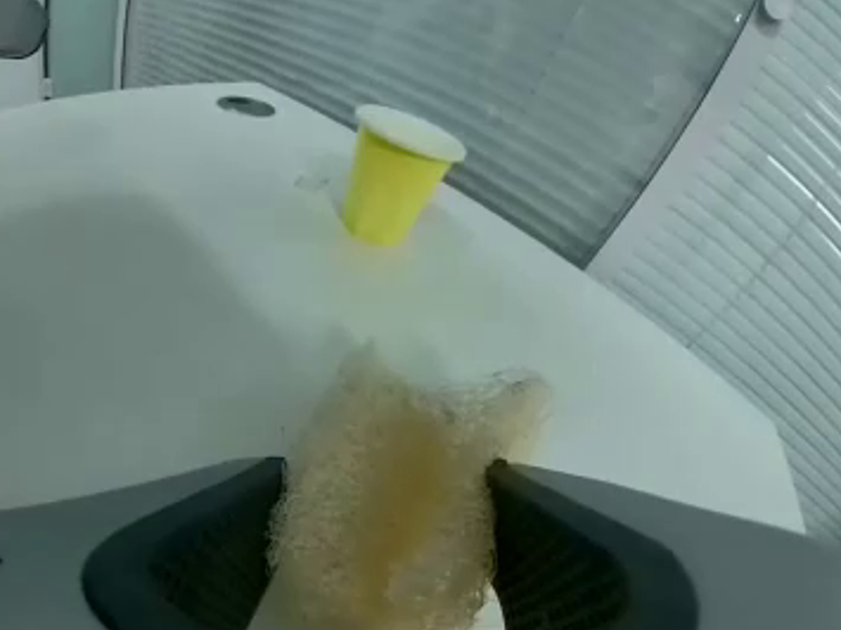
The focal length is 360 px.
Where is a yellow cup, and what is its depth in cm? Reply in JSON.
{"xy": [406, 155], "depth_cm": 19.5}
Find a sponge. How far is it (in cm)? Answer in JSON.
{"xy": [380, 538], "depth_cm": 8.0}
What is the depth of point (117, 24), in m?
0.59
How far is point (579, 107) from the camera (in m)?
0.33
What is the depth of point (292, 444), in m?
0.13
